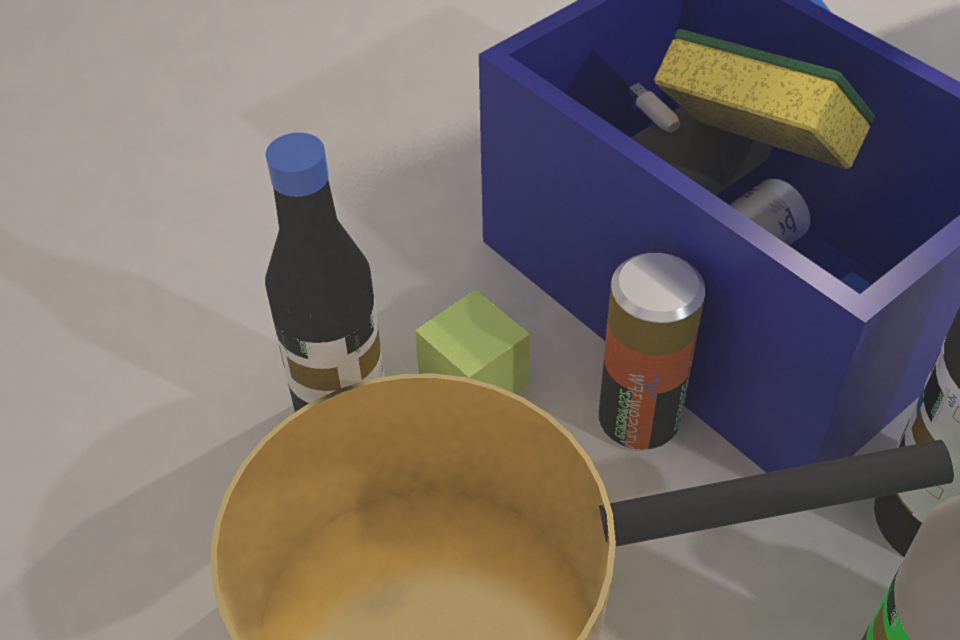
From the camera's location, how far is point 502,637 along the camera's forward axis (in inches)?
26.04

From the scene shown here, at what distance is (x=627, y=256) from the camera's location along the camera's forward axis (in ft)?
2.393

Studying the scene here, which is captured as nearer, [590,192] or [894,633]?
[894,633]

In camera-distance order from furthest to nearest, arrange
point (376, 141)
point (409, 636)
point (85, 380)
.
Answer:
1. point (376, 141)
2. point (85, 380)
3. point (409, 636)

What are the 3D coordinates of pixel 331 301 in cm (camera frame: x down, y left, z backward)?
(-1.0, 8.1, -64.1)

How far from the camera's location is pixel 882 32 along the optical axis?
3.376 feet

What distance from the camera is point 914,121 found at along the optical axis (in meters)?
0.740

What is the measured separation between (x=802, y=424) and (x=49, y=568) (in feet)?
1.490

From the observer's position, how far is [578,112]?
27.65 inches

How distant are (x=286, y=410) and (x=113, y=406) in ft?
0.381

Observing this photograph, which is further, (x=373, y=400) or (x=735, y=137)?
(x=735, y=137)

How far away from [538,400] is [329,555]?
0.569ft

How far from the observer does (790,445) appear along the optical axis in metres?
0.698

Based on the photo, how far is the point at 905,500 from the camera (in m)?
0.668

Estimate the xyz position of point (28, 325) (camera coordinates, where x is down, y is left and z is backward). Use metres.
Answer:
(0.004, 0.319, -0.825)

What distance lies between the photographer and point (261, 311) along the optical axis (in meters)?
0.830

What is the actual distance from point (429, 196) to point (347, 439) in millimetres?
289
